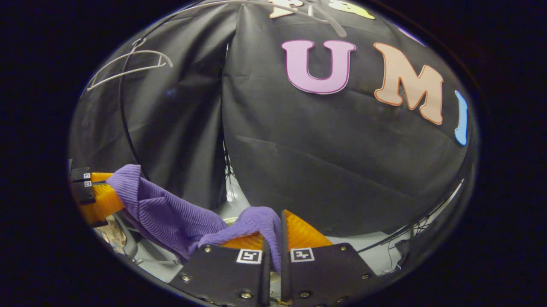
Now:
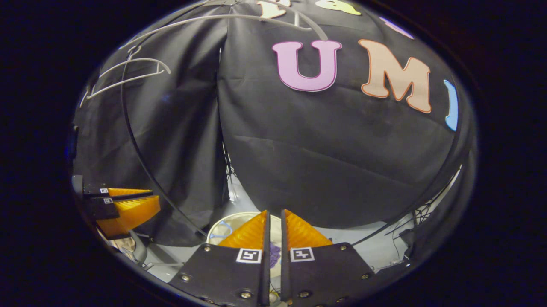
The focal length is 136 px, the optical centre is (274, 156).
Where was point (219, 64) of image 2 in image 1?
[225, 60]
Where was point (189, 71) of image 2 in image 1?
[194, 66]
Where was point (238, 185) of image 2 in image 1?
[237, 186]
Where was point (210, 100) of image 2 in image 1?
[213, 97]
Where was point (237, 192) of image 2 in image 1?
[235, 194]
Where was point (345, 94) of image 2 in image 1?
[355, 99]
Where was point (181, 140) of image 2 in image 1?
[180, 138]
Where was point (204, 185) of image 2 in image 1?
[202, 185]
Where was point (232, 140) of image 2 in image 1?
[234, 140]
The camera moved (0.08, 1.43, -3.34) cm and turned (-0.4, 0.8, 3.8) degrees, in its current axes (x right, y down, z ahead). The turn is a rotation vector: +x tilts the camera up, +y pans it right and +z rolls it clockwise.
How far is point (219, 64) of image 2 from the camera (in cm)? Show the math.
In image 1: (225, 60)
Lens distortion: too large to triangulate
Depth: about 53.2 cm
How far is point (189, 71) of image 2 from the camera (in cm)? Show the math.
In image 1: (194, 66)
Lens distortion: too large to triangulate
Depth: about 42.5 cm
